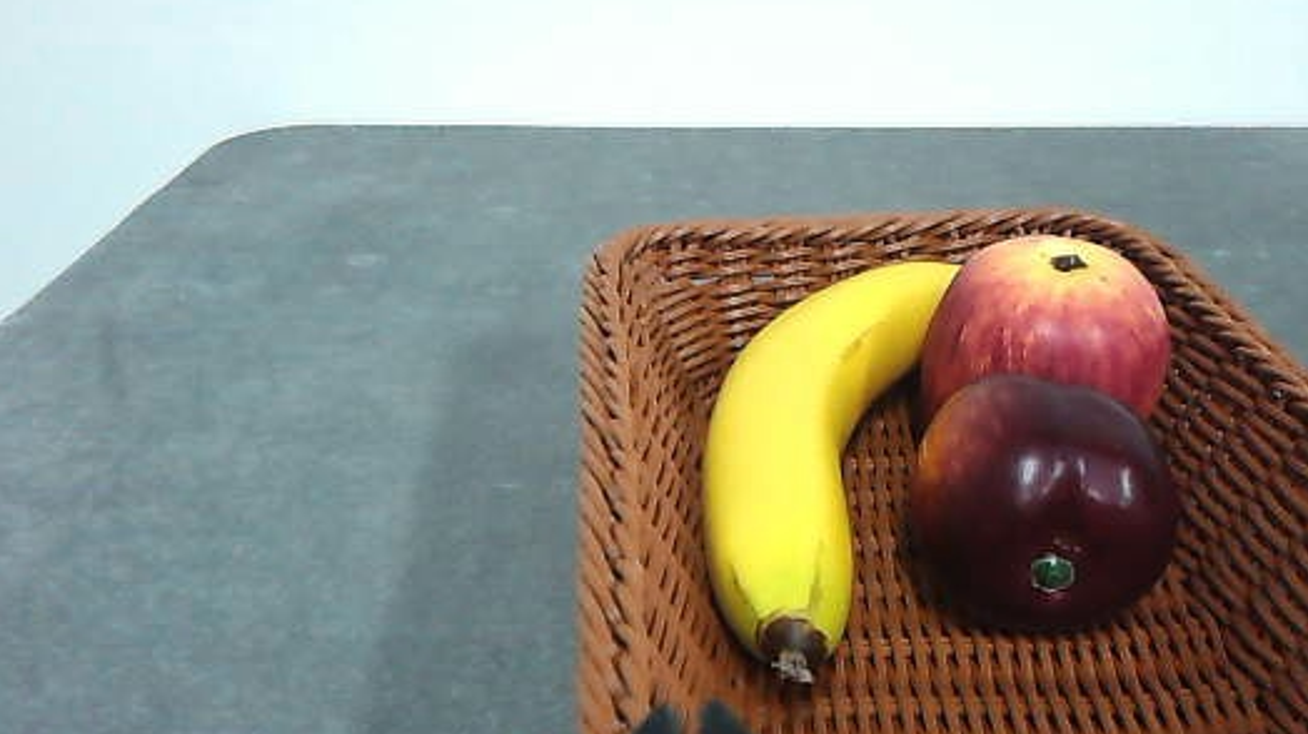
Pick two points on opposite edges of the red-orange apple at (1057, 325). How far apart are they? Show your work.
Real span ≈ 6.6 cm
Opposite edges: (929, 325), (1166, 325)
Span in the image = 1166 - 929 = 237 px
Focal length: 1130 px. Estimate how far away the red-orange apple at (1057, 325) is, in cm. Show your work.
Depth = focal length × real span / span in the image = 1130 × 6.6 / 237 = 31.5 cm
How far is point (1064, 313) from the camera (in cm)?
31.7
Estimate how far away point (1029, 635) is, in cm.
29.7
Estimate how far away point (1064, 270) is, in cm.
32.8
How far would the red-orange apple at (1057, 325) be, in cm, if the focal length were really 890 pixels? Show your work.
Depth = focal length × real span / span in the image = 890 × 6.6 / 237 = 24.8 cm
